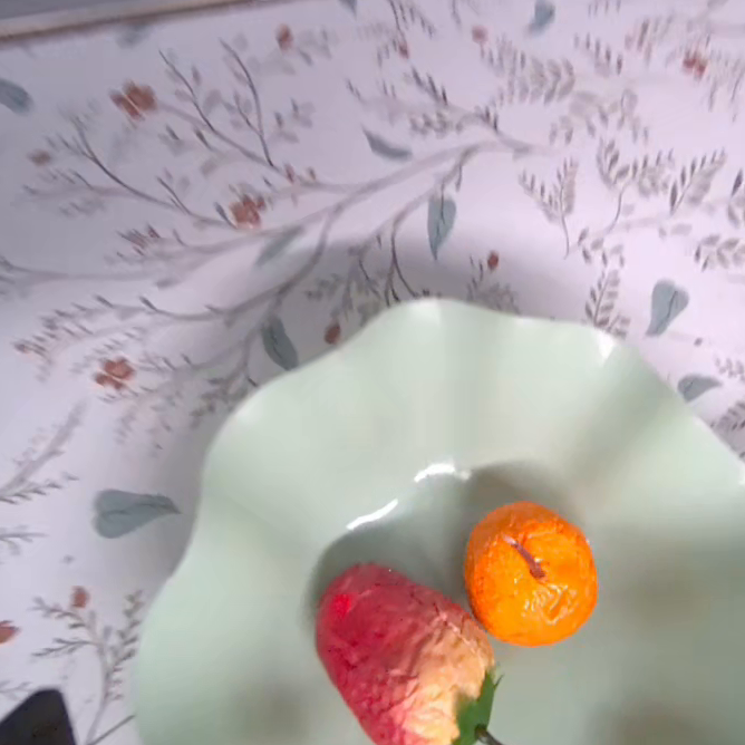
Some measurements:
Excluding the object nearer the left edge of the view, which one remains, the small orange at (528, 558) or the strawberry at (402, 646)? the small orange
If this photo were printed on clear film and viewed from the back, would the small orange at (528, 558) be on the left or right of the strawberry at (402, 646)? left
